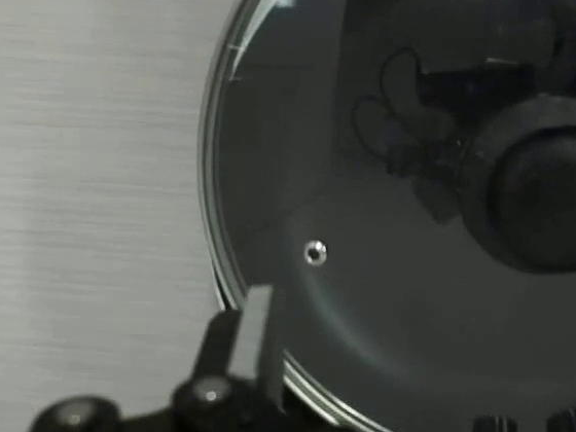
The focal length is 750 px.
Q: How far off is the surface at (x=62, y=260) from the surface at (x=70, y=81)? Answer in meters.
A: 0.10 m
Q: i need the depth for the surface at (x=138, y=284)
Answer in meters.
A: 0.42 m
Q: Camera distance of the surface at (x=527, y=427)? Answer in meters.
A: 0.30 m
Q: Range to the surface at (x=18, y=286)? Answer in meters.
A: 0.43 m
